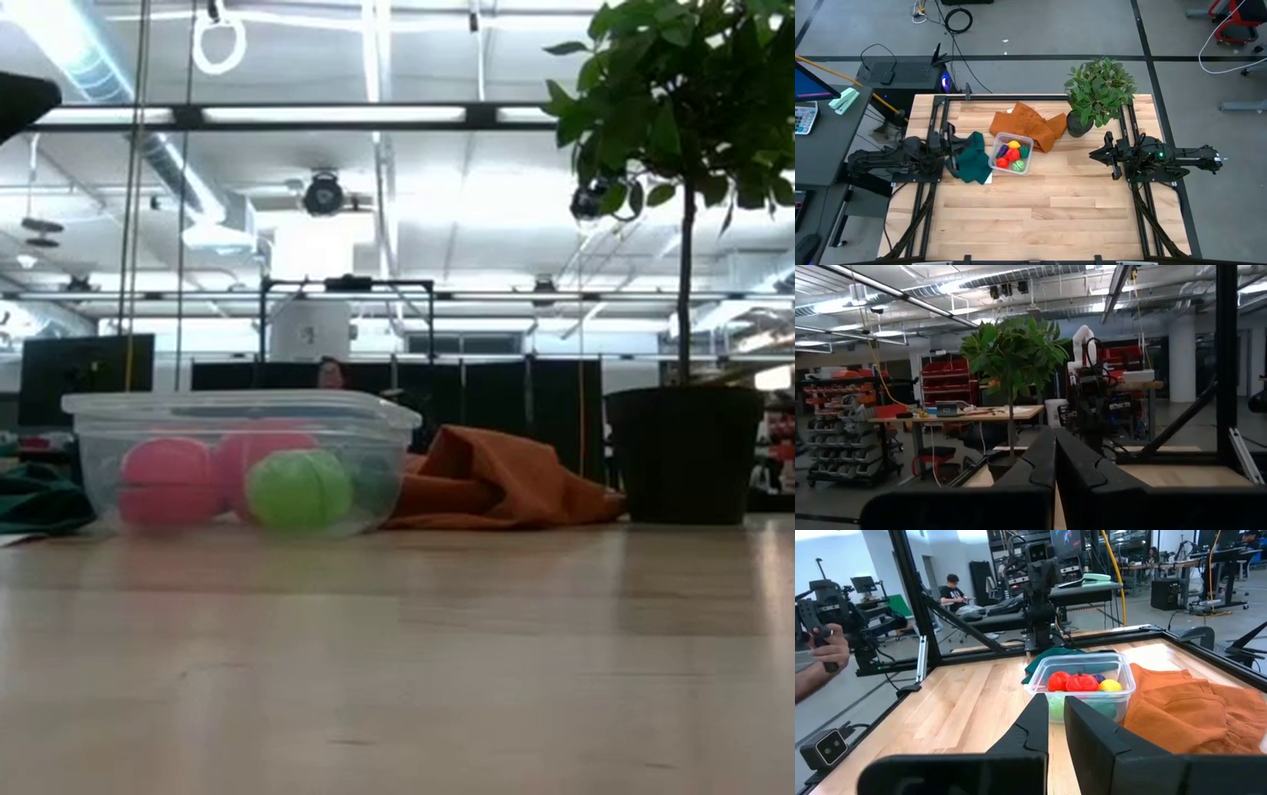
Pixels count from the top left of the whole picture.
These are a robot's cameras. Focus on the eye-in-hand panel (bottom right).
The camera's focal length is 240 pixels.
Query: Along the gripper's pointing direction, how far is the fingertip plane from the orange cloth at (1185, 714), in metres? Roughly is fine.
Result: around 0.19 metres
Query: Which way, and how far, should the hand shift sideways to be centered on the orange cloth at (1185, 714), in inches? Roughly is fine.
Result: 8 inches right
